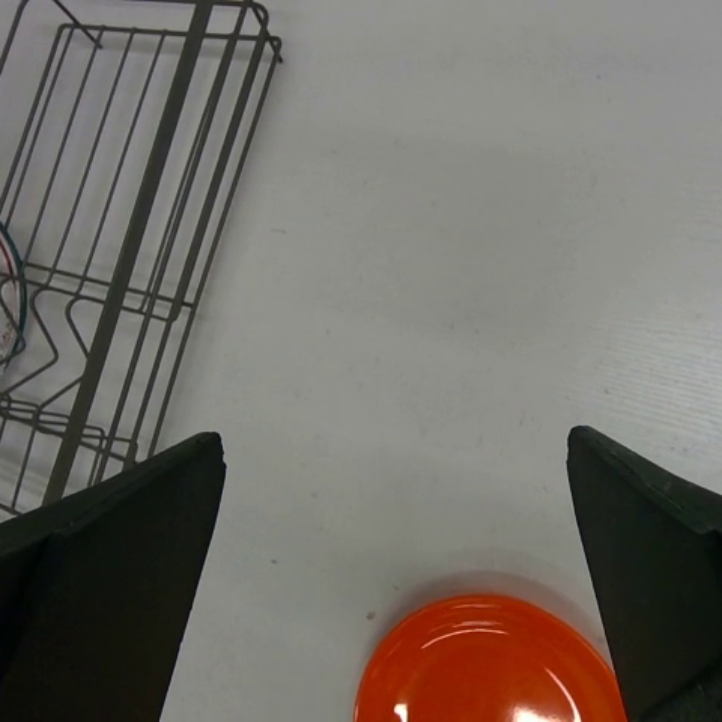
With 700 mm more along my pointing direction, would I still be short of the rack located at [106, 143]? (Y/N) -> N
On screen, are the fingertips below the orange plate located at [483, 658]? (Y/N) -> N
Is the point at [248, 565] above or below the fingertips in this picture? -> below
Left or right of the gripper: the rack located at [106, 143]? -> left
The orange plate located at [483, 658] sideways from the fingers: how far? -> right by 0.042 m
